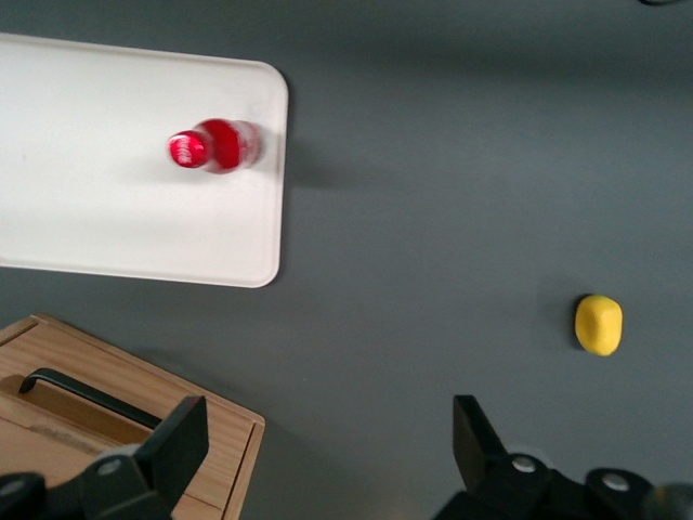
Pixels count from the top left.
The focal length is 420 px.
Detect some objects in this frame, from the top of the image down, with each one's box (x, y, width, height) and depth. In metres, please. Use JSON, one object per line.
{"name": "white tray", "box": [0, 35, 288, 252], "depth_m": 0.503}
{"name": "red bottle", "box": [168, 119, 94, 54], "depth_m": 0.348}
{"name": "yellow lemon", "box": [575, 295, 48, 61], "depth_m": 0.523}
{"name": "wooden drawer box", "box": [0, 315, 264, 205], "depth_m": 0.417}

